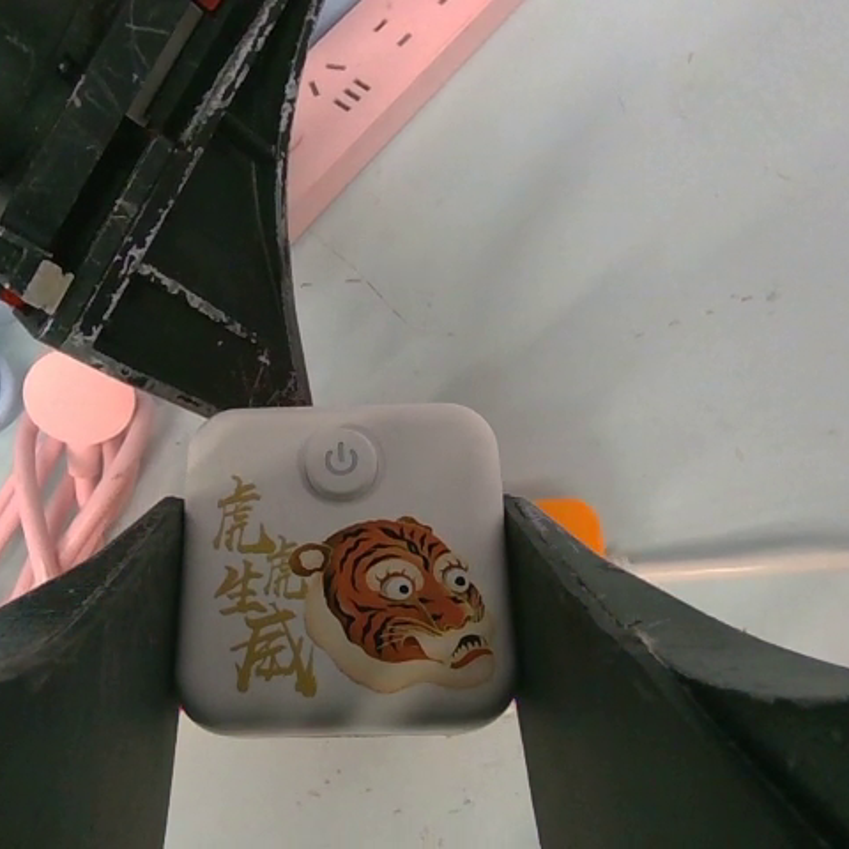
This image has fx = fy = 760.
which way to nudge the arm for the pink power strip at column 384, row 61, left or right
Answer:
Right
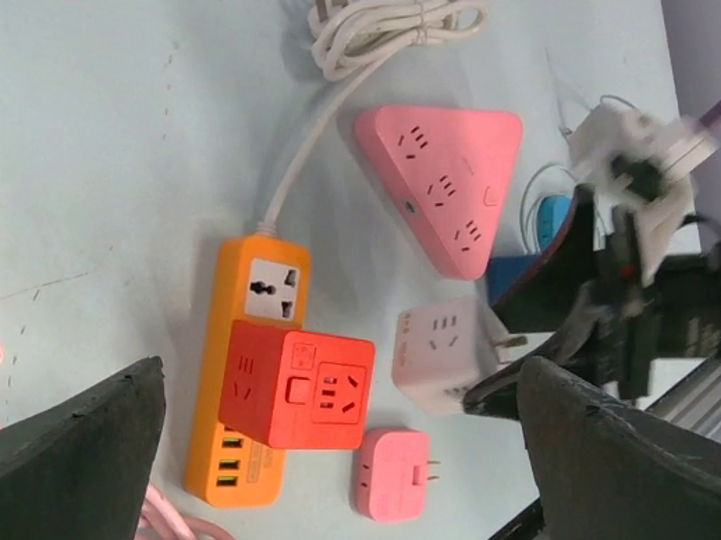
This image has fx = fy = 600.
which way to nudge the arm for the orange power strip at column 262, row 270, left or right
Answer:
Left
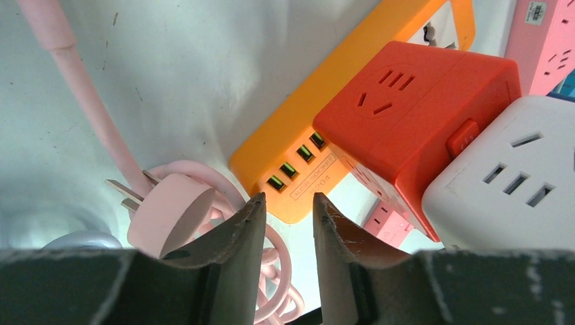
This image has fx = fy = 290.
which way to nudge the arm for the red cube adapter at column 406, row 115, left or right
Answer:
Right
